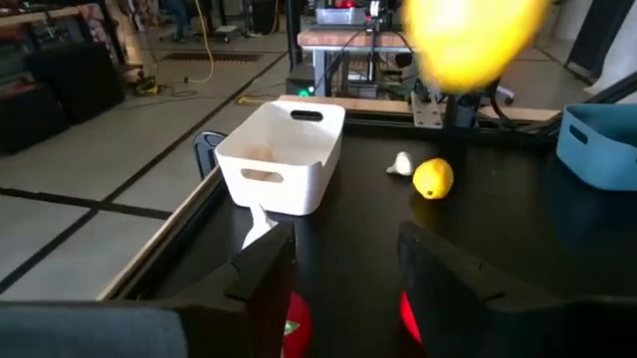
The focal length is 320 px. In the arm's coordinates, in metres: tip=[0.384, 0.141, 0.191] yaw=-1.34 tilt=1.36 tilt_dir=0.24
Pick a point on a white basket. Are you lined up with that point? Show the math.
White basket: pixel (277, 154)
Going straight down, the gripper lands: below the image
Gap right in the image ≈ -0.086 m
Gap up in the image ≈ 0.367 m
Image right, in the arm's axes = (cos(yaw), sin(yaw)) = (cos(-1.34), sin(-1.34)) = (0.229, -0.973)
Image up, in the arm's axes = (-sin(yaw), cos(yaw)) = (0.973, 0.229)
Move = gap right × image right + gap up × image up = -0.086 × (0.229, -0.973) + 0.367 × (0.973, 0.229) = (0.337, 0.168) m
Goal = tip + move = (0.384, 0.141) + (0.337, 0.168) = (0.721, 0.309) m
Distance to move = √(0.337² + 0.168²) = 0.377 m
Lined up (within 0.02 m)? 0.377 ≥ 0.02, so no
